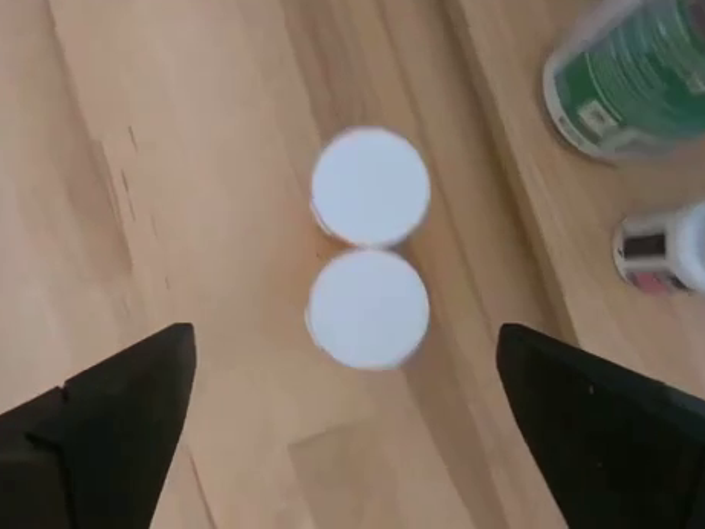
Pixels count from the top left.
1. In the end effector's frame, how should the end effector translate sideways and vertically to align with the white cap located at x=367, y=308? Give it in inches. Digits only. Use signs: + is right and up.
(0.5, -1.0)
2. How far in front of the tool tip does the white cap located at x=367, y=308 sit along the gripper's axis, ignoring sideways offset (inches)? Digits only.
2.7
